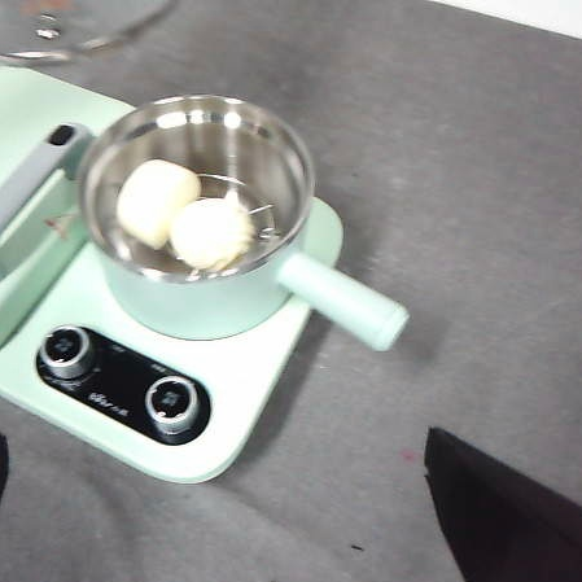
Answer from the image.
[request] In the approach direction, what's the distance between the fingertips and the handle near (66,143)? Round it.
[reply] 34 cm.
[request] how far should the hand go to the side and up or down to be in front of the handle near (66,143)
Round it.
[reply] Left by 11 cm; up by 3 cm.
